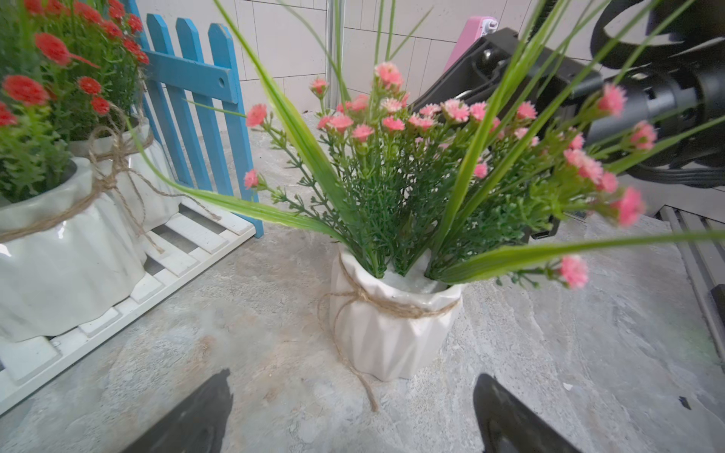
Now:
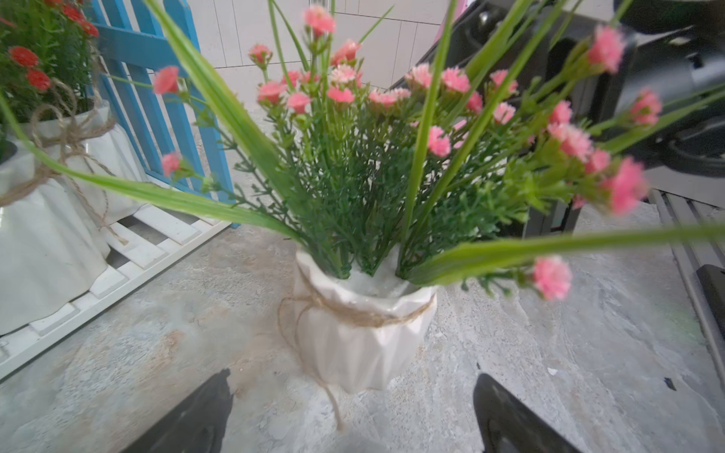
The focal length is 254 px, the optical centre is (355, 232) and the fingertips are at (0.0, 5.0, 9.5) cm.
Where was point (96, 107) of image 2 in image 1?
[139, 125]
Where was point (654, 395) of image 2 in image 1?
[669, 413]
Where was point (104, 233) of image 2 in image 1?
[142, 242]
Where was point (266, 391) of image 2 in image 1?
[294, 396]
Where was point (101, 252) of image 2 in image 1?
[140, 260]
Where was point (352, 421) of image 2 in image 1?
[376, 428]
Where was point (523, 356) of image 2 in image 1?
[539, 371]
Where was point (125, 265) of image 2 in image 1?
[161, 272]
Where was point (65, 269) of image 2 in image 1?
[112, 276]
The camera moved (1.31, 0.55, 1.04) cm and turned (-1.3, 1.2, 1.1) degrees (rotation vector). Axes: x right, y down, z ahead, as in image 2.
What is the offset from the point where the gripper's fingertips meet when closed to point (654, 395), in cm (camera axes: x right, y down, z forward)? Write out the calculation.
Match in image 1: (669, 413)
Lens distortion: small
With the camera's turn undone = (669, 413) rotated by (1.3, -1.2, -1.1) degrees = (655, 394)
Parallax in x = 655 - 654 = 1 px, too small to triangulate
Estimated depth: about 16.8 cm
Right of the camera: about 19.9 cm
Down from the camera: about 10.1 cm
Offset = (right, down, depth) - fingertips = (19.9, 10.1, 16.8) - (0.0, 5.0, 9.5) = (19.9, 5.1, 7.3) cm
Between the fingers? no
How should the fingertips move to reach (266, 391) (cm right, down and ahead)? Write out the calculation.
Match in image 1: (294, 396)
Lens distortion: small
With the camera's turn undone = (294, 396) rotated by (1.3, -1.2, -1.1) degrees = (292, 390)
Parallax in x = 292 - 266 = 26 px
Pixels from centre = 292 - 355 = -63 px
Depth = (focal length * move right - pixels from centre * move ahead) / parallax = (254 * 1.31 - (-63) * 1.04) / 26 = (332.74 - (-65.52)) / 26 = 398.26 / 26 = 15.3 cm
Right of the camera: about -5.4 cm
Down from the camera: about 9.0 cm
Offset = (right, down, depth) - fingertips = (-5.4, 9.0, 15.3) - (0.0, 5.0, 9.5) = (-5.4, 4.0, 5.8) cm
Between the fingers? no
